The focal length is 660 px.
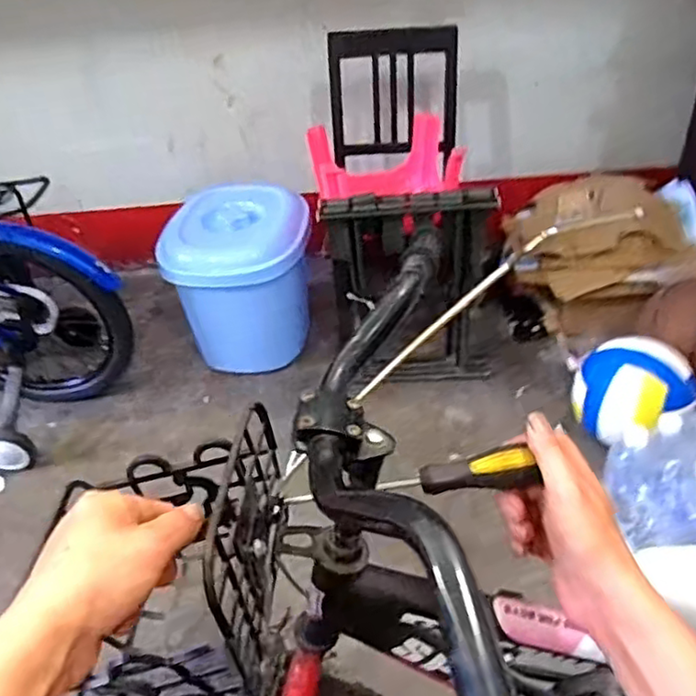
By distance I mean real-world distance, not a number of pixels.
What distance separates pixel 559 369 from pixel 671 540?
54.7 cm

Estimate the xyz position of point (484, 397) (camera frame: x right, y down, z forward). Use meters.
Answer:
(0.289, 0.104, 1.389)

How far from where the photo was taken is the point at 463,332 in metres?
1.406

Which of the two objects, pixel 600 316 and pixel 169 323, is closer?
pixel 600 316

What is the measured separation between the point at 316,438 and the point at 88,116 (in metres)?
1.454

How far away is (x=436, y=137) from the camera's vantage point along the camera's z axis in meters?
1.394

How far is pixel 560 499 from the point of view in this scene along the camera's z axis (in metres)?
0.438

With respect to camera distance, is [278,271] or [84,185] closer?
[278,271]

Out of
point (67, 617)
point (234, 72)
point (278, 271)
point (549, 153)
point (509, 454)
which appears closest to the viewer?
point (67, 617)

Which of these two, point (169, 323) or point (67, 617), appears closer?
point (67, 617)

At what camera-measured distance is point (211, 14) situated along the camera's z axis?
1476 mm

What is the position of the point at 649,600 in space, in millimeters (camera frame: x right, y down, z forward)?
(184, 154, 400)

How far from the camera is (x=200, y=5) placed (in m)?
1.470

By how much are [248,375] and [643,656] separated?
3.832 feet

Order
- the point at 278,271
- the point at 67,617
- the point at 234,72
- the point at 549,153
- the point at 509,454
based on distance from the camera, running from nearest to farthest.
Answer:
the point at 67,617 < the point at 509,454 < the point at 278,271 < the point at 234,72 < the point at 549,153

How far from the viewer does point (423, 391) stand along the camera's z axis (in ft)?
4.626

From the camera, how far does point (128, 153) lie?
1646 millimetres

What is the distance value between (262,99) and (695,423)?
117.2 cm

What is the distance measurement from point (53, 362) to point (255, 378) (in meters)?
0.453

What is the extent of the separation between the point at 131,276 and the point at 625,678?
1.689m

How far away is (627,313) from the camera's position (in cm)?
133.7

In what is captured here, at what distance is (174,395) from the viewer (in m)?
1.493

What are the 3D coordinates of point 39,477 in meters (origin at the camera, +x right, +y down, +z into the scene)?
(-0.639, 0.270, 1.362)
